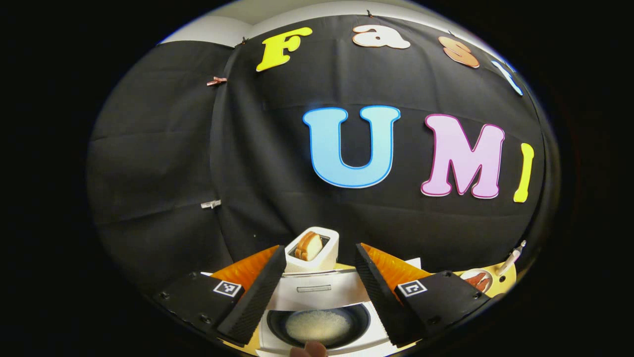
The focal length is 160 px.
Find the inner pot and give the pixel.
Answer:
(317,325)

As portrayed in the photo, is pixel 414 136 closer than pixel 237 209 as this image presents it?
Yes

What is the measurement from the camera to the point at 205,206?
643 mm

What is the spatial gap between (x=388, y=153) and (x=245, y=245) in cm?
85.0

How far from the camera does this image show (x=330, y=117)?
47.7 cm

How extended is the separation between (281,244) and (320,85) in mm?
774

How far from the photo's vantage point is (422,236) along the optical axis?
17.39 inches

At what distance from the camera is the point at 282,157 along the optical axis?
0.575m

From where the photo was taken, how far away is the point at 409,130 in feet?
1.299

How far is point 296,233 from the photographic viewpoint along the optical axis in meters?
0.638

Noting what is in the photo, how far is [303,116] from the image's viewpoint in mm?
510

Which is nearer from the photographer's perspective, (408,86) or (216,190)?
(408,86)

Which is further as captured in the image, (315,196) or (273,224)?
(273,224)

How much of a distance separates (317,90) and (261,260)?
0.567 meters

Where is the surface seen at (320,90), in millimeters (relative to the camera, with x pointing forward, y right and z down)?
(463, 10, -361)

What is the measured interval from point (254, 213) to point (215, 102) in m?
0.688

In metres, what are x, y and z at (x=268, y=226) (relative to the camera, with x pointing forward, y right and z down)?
(0.690, -0.232, 0.231)

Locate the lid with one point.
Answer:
(317, 290)

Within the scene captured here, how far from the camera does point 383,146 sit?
44.0 centimetres
